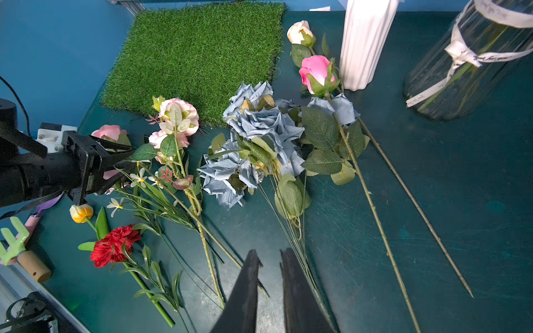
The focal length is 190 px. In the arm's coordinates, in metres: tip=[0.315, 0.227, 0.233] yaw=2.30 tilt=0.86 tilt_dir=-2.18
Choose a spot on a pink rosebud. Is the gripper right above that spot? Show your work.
Pink rosebud: at (315, 64)
Where the gripper would land: (302, 246)
Error right in the image ~ 0.041 m
Error up in the image ~ 0.233 m
Image right, in the arm's axes = (cos(yaw), sin(yaw)) = (cos(2.30), sin(2.30)) = (-0.666, 0.746)
Image up, in the arm's axes = (-sin(yaw), cos(yaw)) = (-0.746, -0.666)
Move = error right * image right + error up * image up = 0.041 * (-0.666, 0.746) + 0.233 * (-0.746, -0.666) = (-0.201, -0.125) m
Target = tip + move = (0.315, 0.227) + (-0.201, -0.125) = (0.114, 0.102) m
Distance to move = sqrt((-0.201)**2 + (-0.125)**2) = 0.237 m
Lined up (within 0.02 m)? 0.237 >= 0.02, so no
